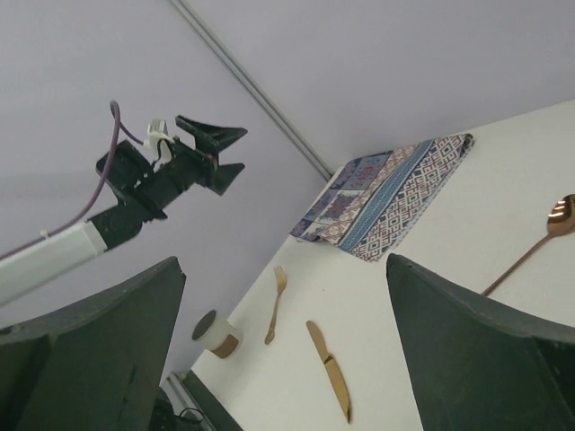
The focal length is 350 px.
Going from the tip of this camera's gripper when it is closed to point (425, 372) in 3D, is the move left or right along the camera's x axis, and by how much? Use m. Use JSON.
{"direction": "right", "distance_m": 0.044}

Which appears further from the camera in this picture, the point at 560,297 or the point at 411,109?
the point at 411,109

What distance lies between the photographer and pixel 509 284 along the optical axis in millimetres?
411

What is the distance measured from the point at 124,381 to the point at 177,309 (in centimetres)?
4.6

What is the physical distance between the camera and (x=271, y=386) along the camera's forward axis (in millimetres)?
580

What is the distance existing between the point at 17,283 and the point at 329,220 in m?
0.62

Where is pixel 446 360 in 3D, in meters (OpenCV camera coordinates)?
(0.043, 0.038, 0.095)

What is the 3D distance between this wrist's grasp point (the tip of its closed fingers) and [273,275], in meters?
0.74

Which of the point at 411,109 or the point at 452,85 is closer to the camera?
the point at 452,85

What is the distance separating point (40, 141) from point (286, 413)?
0.75 meters

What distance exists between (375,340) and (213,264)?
0.56 m

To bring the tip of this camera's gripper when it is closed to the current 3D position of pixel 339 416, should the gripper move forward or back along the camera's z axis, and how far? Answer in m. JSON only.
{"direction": "forward", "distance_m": 0.297}

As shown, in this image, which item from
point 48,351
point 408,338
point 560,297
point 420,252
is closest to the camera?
point 48,351

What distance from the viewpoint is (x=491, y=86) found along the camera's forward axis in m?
0.62

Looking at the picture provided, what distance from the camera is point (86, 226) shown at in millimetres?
495

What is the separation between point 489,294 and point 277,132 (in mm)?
784

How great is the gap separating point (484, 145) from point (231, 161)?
2.052ft

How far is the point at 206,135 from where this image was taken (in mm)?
572

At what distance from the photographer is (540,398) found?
6.1cm

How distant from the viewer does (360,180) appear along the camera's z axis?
2.945 ft

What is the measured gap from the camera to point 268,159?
3.420ft

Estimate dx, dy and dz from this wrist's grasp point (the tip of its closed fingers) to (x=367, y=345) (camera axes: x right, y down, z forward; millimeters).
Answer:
(115, 160, 349)

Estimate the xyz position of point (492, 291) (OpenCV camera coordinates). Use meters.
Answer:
(0.247, 0.086, 0.420)

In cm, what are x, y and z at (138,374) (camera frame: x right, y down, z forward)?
(-4.5, 4.6, 10.4)

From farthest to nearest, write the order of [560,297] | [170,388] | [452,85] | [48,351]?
[170,388] > [452,85] > [560,297] > [48,351]

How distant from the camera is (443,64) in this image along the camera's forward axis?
25.39 inches

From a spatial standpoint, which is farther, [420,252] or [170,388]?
[170,388]
